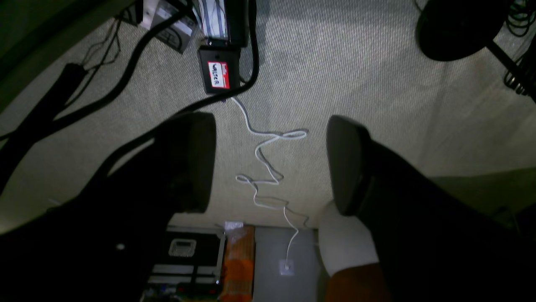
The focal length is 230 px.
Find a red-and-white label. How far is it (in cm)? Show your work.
Location: (218, 72)
Endpoints: (217, 61), (220, 87)
Size in the image = sqrt((220 - 217)^2 + (87 - 61)^2) = 26 px
Real size: about 6.7 cm
Depth = focal length * real size / size in the image = 230 * 6.7 / 26 = 59.3 cm
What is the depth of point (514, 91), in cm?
71.5
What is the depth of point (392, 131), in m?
0.84
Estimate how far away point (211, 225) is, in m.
1.44
